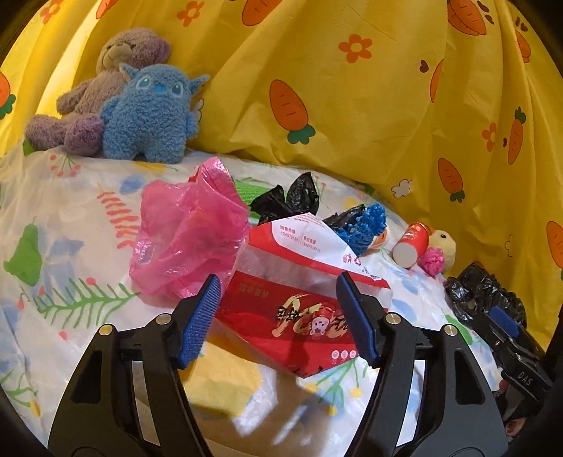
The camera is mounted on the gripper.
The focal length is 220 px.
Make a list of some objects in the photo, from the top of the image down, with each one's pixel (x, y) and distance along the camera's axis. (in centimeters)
1. blue plush toy: [152, 117]; 28.4 cm
2. green mesh cloth: [247, 192]; 30.3 cm
3. black plastic bag: [302, 197]; 26.7 cm
4. pink plastic bag: [194, 229]; 11.9 cm
5. blue mesh scrubber: [359, 236]; 16.1 cm
6. red paper cup: [411, 246]; 32.6 cm
7. yellow plush toy: [439, 256]; 35.2 cm

